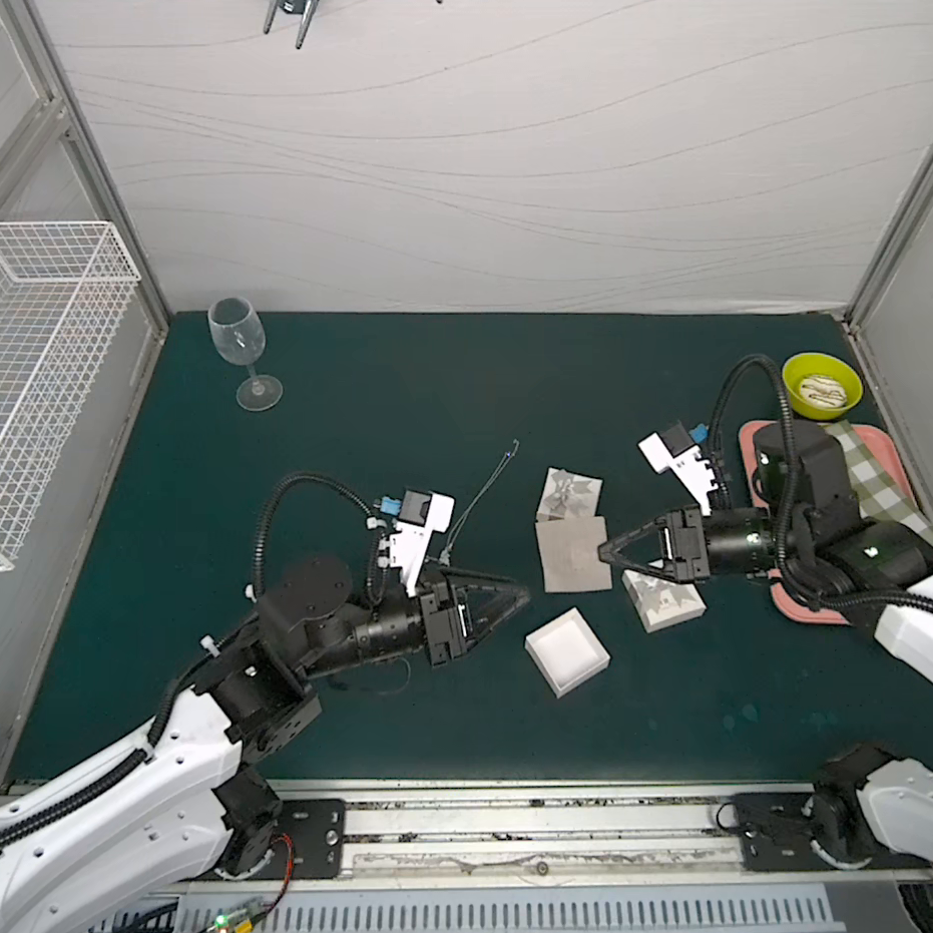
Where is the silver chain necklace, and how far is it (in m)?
(472, 505), 1.012 m
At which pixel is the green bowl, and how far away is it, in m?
(818, 386), 1.108 m
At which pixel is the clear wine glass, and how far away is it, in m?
(236, 325), 0.988 m
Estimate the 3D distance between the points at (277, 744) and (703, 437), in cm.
44.9
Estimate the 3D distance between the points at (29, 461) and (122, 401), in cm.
58.1
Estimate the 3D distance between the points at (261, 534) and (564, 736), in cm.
48.5
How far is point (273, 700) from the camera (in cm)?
57.8
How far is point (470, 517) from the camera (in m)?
1.000
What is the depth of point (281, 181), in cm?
105.8
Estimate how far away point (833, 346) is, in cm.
121.9
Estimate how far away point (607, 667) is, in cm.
85.9
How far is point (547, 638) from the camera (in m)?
0.887
